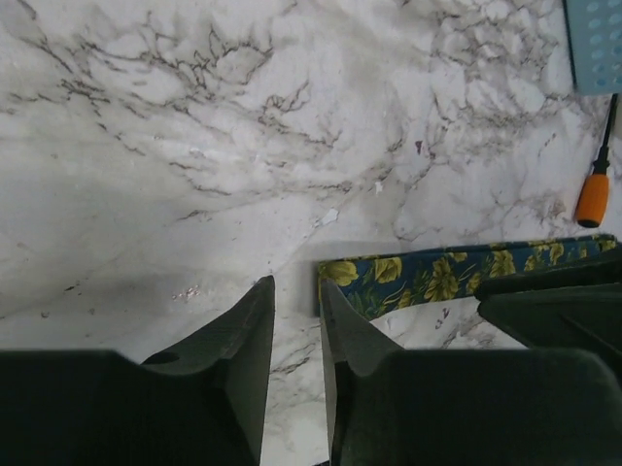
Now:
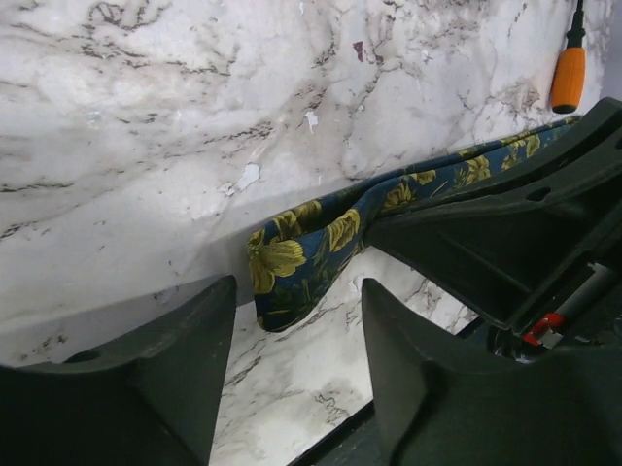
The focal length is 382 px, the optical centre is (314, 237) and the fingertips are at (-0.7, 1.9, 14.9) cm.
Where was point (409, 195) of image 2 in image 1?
[449, 268]
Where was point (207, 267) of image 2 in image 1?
[291, 272]
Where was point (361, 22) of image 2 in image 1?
[422, 128]
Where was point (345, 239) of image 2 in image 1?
[388, 276]
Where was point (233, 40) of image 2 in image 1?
[339, 126]
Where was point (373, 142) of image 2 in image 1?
[420, 214]
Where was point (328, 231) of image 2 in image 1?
[374, 263]
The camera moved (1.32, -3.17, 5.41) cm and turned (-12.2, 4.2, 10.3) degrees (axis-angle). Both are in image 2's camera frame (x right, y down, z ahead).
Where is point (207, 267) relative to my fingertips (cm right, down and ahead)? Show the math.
Same point in image 1: (291, 272)
Lens distortion: small
With the camera's turn undone = (291, 272) rotated by (12.2, -4.2, -10.3) degrees = (262, 197)
Parallax in y = 197 - 267 = -70 px
Pixels from centre = 197 - 237 = -40 px
Depth = (focal length × move down - pixels from centre × move ahead) / parallax = (382 × (-3.17) - (-40) × 5.41) / (-70) = (-1210.94 - (-216.4)) / (-70) = -994.54 / (-70) = 14.2 cm
Right of the camera = (x - centre x) × depth / focal length = (207 - 314) × 14.2 / 382 = -4.0 cm
Down from the camera = (y - centre y) × depth / focal length = (267 - 237) × 14.2 / 382 = 1.1 cm
Offset = (right, down, depth) - fingertips = (-4.0, 1.1, 14.2) - (-0.7, 1.9, 14.9) = (-3.3, -0.8, -0.7) cm
Is that point where the fingertips would close? maybe
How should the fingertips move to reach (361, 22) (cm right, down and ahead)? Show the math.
Same point in image 1: (422, 128)
Lens distortion: small, but the parallax is too slight for a reliable depth
Depth ≈ 18.0 cm
Right of the camera = (x - centre x) × depth / focal length = (361 - 314) × 18.0 / 382 = 2.2 cm
Down from the camera = (y - centre y) × depth / focal length = (22 - 237) × 18.0 / 382 = -10.1 cm
Offset = (right, down, depth) - fingertips = (2.2, -10.1, 18.0) - (-0.7, 1.9, 14.9) = (2.9, -12.0, 3.1) cm
Is that point where the fingertips would close? no
